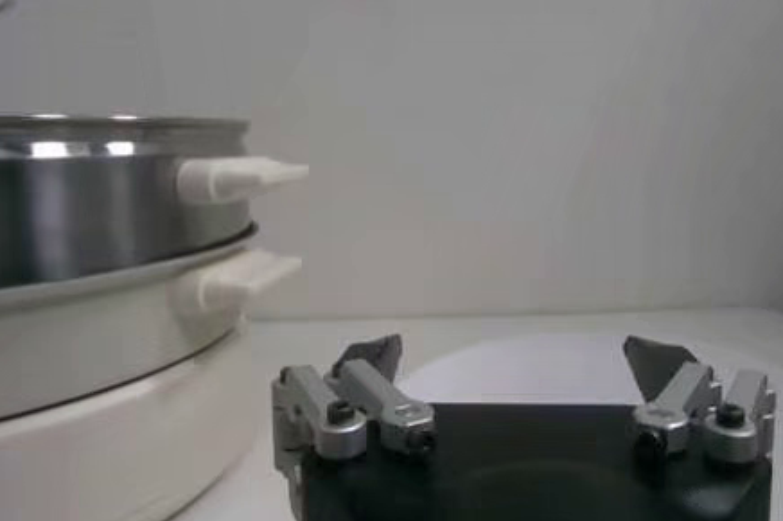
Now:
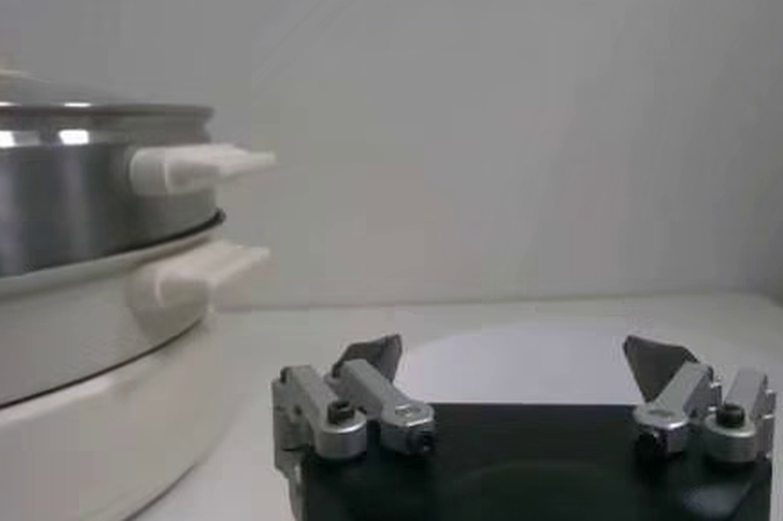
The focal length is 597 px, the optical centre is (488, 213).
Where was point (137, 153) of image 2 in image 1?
[184, 164]
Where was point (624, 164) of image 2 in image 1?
[639, 179]
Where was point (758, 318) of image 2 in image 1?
[775, 332]
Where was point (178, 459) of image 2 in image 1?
[211, 463]
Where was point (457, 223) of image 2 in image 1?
[474, 237]
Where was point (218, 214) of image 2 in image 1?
[251, 225]
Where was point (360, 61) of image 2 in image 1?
[381, 78]
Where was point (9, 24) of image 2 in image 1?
[44, 42]
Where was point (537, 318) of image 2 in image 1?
[555, 331]
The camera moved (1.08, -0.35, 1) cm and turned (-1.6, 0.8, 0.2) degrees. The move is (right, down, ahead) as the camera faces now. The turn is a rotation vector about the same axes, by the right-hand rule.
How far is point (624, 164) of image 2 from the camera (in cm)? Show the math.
Same point in image 1: (639, 179)
Lens distortion: small
Corrected for the turn = (639, 179) rotated by (1.6, -0.8, -0.2) degrees = (630, 162)
Parallax in x = 630 - 624 = 6 px, too small to triangulate
Depth by eye ≈ 66.6 cm
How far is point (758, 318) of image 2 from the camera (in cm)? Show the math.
Same point in image 1: (775, 332)
Lens distortion: small
Corrected for the turn = (775, 332) rotated by (1.6, -0.8, -0.2) degrees = (764, 313)
Parallax in x = 764 - 758 = 6 px, too small to triangulate
Depth by eye ≈ 60.6 cm
